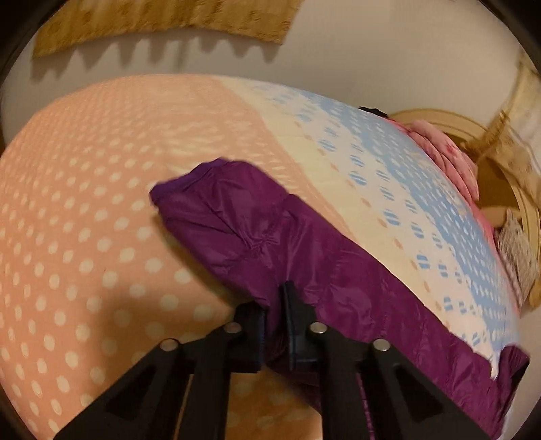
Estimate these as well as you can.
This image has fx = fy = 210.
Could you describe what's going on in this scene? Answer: A crumpled, dark purple piece of fabric with a slight sheen lies on a polka-dotted surface with areas of orange, cream and blue. Dark gripper parts reach in from the bottom edge, and a pinkish item sits among tan shapes toward the upper right.
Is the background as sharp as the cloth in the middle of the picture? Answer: No, the background toward the top and right looks blurrier than the cloth in the middle.
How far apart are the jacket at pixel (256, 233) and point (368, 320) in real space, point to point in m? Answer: I'd say 0.097 metres.
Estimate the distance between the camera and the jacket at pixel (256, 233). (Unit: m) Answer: Its depth is about 0.121 metres.
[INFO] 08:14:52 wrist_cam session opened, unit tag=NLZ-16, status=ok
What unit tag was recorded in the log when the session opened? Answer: NLZ-16
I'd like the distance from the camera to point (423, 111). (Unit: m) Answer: It's roughly 1.021 metres from the lens.
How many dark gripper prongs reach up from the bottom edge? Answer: Two dark prongs reach up from the bottom edge.
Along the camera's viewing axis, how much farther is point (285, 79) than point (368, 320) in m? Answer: About 1.023 metres further away.
